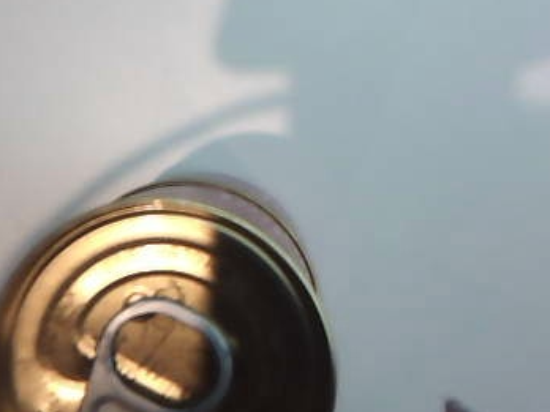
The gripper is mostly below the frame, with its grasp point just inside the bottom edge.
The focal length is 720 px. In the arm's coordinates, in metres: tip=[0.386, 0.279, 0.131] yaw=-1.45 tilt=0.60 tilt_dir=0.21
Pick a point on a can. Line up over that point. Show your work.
Can: pixel (161, 368)
Going straight down, the gripper lands at: (182, 372)
Error right in the image ≈ -0.003 m
Error up in the image ≈ 0.000 m
Image right, in the arm's axes = (cos(yaw), sin(yaw)) = (cos(-1.45), sin(-1.45)) = (0.121, -0.993)
Image up, in the arm's axes = (-sin(yaw), cos(yaw)) = (0.993, 0.121)
Move = error right × image right + error up × image up = -0.003 × (0.121, -0.993) + 0.000 × (0.993, 0.121) = (0.000, 0.003) m
New position = tip + move = (0.386, 0.279) + (0.000, 0.003) = (0.386, 0.282) m
Length of the move = √(0.000² + 0.003²) = 0.003 m
Lined up to begin with (within 0.02 m)? 0.003 < 0.02, so yes
